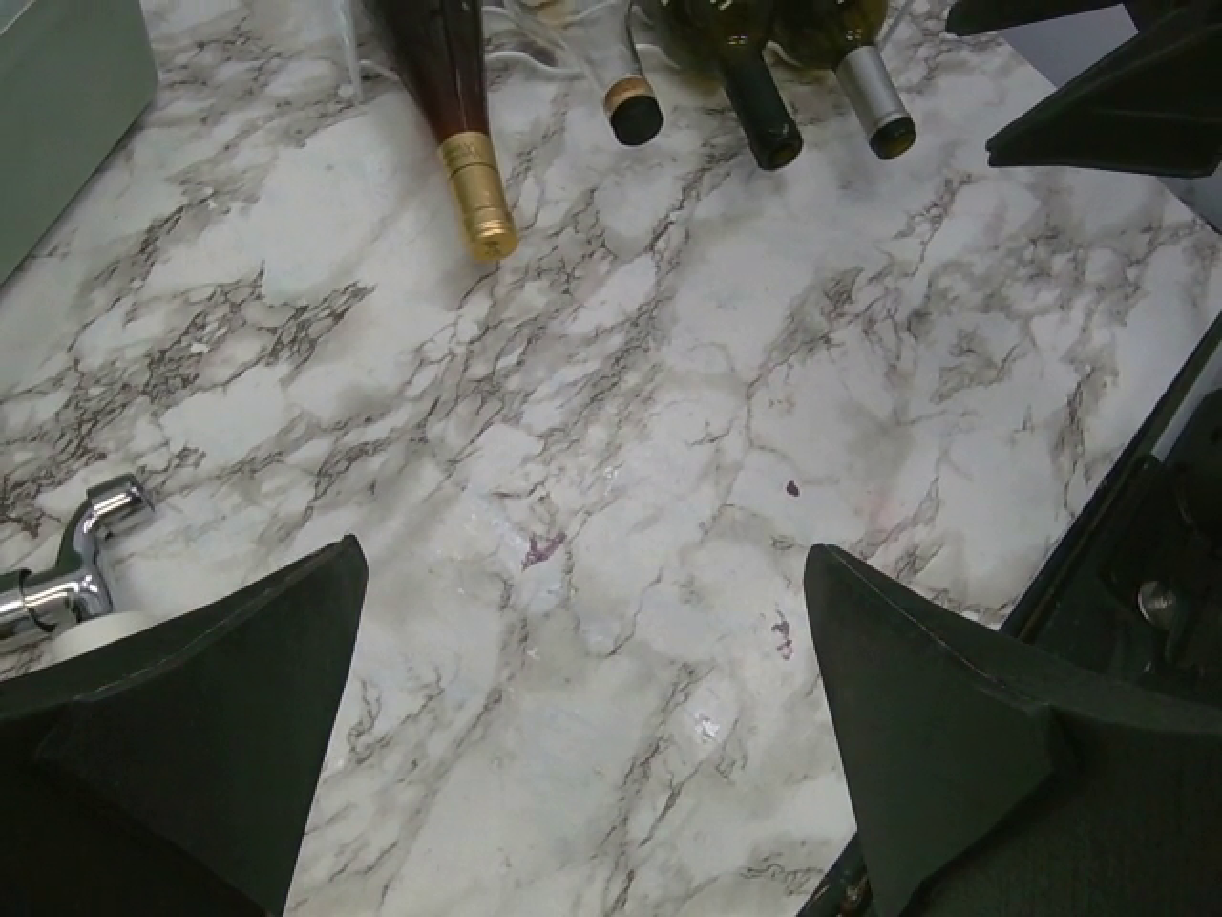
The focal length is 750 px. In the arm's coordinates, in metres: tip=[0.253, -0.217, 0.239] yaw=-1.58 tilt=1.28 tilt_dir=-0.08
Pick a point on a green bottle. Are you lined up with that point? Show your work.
Green bottle: pixel (715, 37)
Spot straight below the gripper: (498, 690)
Offset right in the picture ~ 0.103 m
Offset up in the picture ~ 0.381 m
Picture right, in the arm's axes = (cos(yaw), sin(yaw)) = (cos(-1.58), sin(-1.58)) = (-0.009, -1.000)
Picture up, in the arm's axes = (-sin(yaw), cos(yaw)) = (1.000, -0.009)
Move = offset right * picture right + offset up * picture up = 0.103 * (-0.009, -1.000) + 0.381 * (1.000, -0.009) = (0.380, -0.106) m
New position = tip + move = (0.253, -0.217) + (0.380, -0.106) = (0.633, -0.323) m
Length of the move = sqrt(0.380**2 + (-0.106)**2) = 0.395 m
Lined up (within 0.02 m)? 0.395 >= 0.02, so no
